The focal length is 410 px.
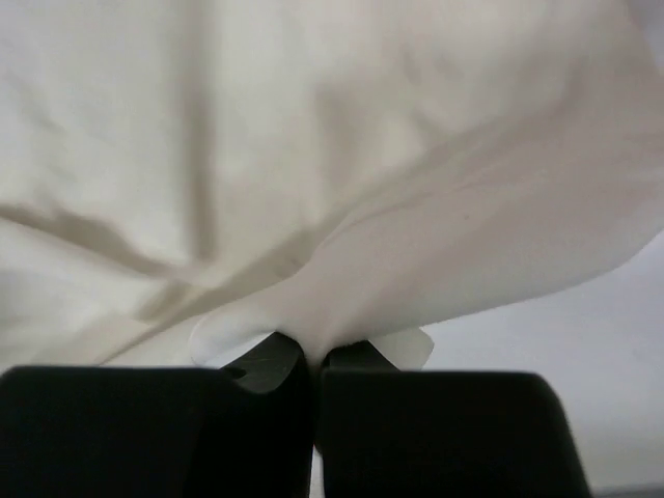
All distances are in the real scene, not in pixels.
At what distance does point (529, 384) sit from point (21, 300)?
36.9 centimetres

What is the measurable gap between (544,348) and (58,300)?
344 millimetres

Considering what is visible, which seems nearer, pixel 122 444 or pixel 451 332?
pixel 122 444

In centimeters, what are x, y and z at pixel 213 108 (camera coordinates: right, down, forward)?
(-7.5, -8.0, 23.7)

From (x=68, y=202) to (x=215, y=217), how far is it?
10.4cm

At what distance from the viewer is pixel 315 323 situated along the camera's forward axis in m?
0.109

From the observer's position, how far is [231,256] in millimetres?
264

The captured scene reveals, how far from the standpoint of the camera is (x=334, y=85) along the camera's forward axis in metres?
0.219

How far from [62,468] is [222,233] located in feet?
0.790

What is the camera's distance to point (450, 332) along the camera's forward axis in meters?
0.268

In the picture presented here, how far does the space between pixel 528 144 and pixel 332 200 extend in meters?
0.109

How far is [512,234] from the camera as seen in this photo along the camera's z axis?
18.6 cm

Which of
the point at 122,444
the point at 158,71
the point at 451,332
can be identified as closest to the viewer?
the point at 122,444

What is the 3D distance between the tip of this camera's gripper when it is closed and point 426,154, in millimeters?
114

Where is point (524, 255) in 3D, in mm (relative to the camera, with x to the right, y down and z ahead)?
(83, 4, 183)

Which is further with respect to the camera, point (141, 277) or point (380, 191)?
point (141, 277)

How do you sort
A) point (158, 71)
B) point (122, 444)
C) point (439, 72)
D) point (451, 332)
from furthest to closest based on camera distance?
point (451, 332)
point (158, 71)
point (439, 72)
point (122, 444)

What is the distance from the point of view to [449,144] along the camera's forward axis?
0.219 meters

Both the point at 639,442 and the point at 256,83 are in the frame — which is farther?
the point at 639,442

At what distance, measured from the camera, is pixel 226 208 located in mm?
258

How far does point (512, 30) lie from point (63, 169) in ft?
0.913

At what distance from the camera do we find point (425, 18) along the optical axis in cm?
19.4

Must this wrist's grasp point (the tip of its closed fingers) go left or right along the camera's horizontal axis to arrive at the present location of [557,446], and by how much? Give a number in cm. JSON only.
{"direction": "right", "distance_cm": 2.2}

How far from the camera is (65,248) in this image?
278 millimetres

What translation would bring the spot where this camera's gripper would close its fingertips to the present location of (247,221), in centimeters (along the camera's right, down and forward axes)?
(-5.3, -3.5, 10.8)

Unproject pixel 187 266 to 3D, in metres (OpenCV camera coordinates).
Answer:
(-0.102, 0.013, 0.269)

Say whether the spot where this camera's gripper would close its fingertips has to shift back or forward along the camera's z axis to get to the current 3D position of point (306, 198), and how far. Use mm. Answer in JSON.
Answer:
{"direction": "forward", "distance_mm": 95}
